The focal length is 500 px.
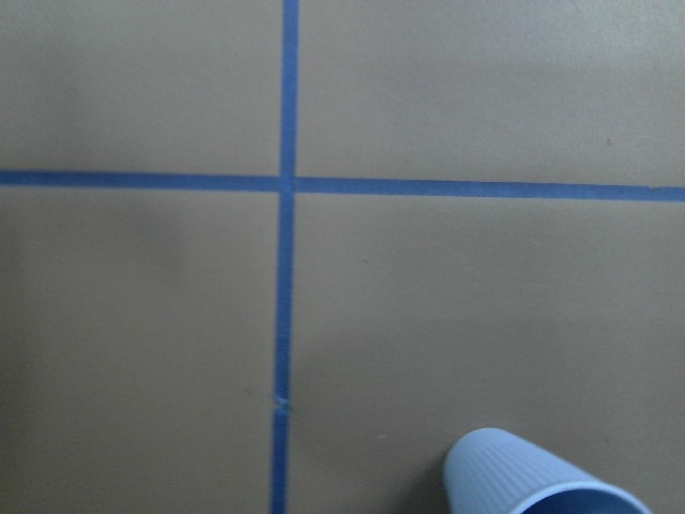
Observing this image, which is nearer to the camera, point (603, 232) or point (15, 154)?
point (15, 154)

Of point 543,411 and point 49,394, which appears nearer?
point 49,394

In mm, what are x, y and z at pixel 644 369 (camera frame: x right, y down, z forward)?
(194, 71, 320)

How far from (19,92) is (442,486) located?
1.150 ft

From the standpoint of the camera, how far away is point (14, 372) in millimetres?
293

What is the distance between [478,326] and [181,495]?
209 millimetres

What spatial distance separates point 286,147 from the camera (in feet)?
1.001

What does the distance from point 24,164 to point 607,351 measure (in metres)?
0.377

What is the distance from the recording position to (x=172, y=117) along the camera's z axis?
0.300 metres

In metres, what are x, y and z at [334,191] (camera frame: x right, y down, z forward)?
(-0.005, -0.042, 0.307)

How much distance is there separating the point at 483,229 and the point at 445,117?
74 millimetres

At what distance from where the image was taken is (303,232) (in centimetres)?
30.6

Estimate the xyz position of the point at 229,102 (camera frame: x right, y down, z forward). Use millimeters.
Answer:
(-69, -96, 303)

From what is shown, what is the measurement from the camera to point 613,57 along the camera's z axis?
32.0cm

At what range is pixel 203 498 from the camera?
300 millimetres

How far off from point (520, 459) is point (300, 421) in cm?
12.8

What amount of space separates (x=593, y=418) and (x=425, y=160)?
196 millimetres

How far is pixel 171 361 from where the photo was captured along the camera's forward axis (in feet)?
0.983

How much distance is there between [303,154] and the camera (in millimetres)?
306

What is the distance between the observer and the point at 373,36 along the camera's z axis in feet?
1.015
